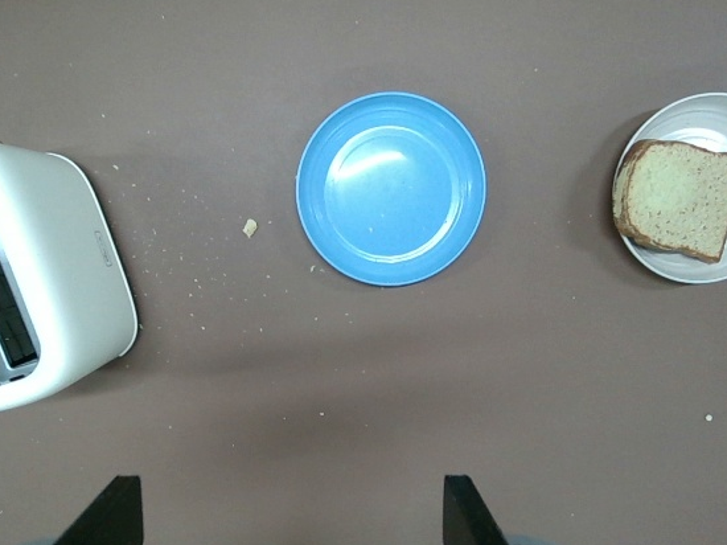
Of the two upright gridlines in a rule-of-thirds overlay, which one, left or right, is closer to the toaster seen at (12, 214)?
=> left
A vertical line starts at the photo's centre and slides sideways. To cross the toaster seen at (12, 214) before reaching a side edge, which way should it slide, right or left?
=> left
